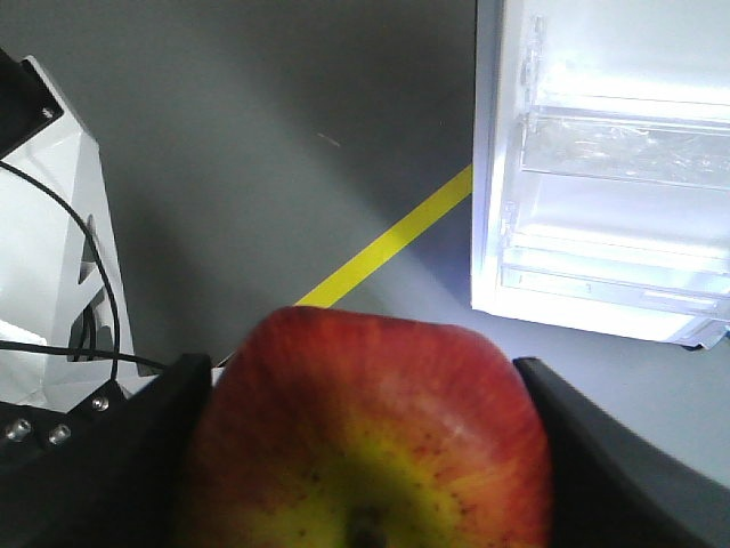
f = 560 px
### How far does point (678,329) lie from the point of view of this shot? Use centimetres. Just the number.
89.1

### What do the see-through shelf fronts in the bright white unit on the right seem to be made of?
They seem to be made of clear plastic.

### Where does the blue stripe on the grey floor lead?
The stripe is yellow, not blue; it runs toward the white unit.

### quick q: point (445,322) farther from cam than the apple near (365,446)?
Yes.

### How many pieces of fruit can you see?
Just one.

